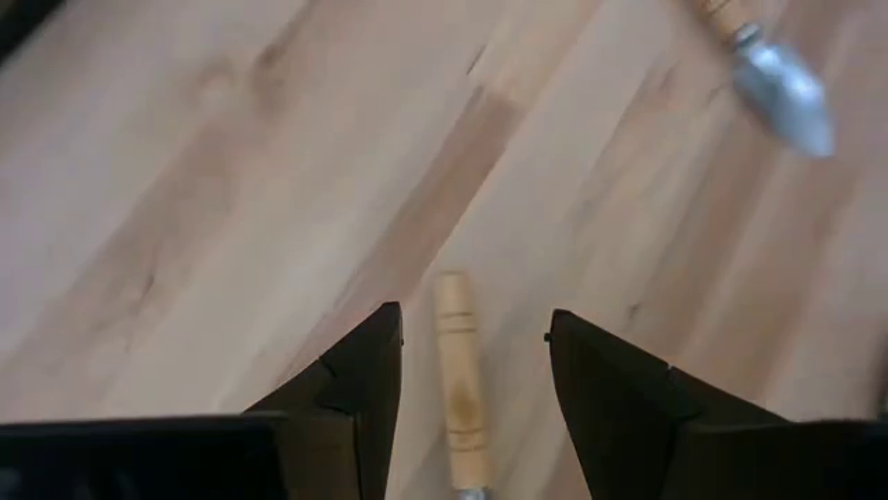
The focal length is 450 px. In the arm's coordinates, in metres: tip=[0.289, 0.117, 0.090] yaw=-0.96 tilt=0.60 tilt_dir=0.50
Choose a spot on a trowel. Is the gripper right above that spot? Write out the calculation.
Trowel: pixel (461, 382)
Going straight down, the gripper lands at: (456, 348)
Gap right in the picture ≈ 0.002 m
Gap up in the picture ≈ -0.015 m
Picture right, in the arm's axes = (cos(yaw), sin(yaw)) = (cos(-0.96), sin(-0.96)) = (0.574, -0.819)
Picture up, in the arm's axes = (-sin(yaw), cos(yaw)) = (0.819, 0.574)
Move = gap right · picture right + gap up · picture up = 0.002 · (0.574, -0.819) + (-0.015) · (0.819, 0.574) = (-0.011, -0.010) m
New position = tip + move = (0.289, 0.117) + (-0.011, -0.010) = (0.278, 0.107) m
Length of the move = √((-0.011)² + (-0.010)²) = 0.015 m
Lined up (within 0.02 m)? 0.015 < 0.02, so yes
